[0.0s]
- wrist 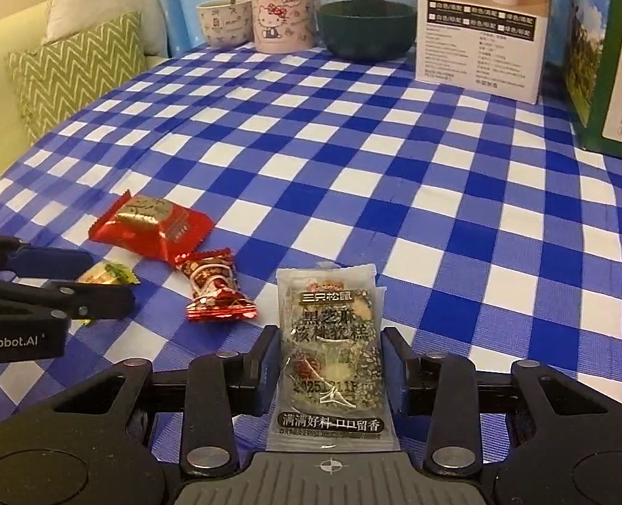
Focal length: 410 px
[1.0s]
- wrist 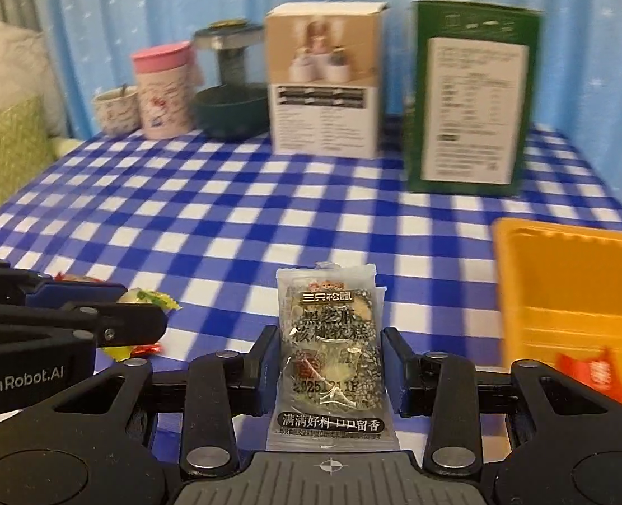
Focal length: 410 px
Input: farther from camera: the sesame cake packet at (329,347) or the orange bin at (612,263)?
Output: the orange bin
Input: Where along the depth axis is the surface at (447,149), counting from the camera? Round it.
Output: 40 centimeters
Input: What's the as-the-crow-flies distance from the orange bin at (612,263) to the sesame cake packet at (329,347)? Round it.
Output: 26 centimeters
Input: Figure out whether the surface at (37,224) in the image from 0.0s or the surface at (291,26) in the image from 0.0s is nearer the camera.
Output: the surface at (37,224) in the image from 0.0s
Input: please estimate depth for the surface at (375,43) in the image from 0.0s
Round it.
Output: 43 centimeters
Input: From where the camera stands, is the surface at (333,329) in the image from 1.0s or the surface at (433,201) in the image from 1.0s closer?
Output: the surface at (333,329) in the image from 1.0s
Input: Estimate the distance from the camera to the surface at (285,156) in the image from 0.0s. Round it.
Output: 30 centimeters
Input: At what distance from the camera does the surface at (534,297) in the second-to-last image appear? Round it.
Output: 20 centimeters
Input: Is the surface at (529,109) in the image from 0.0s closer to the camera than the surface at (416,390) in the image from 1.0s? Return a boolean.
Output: false
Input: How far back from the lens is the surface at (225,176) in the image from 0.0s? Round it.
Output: 30 centimeters
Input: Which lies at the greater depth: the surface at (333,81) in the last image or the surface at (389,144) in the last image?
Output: the surface at (389,144) in the last image
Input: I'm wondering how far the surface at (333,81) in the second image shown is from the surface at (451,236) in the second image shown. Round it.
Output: 23 centimeters
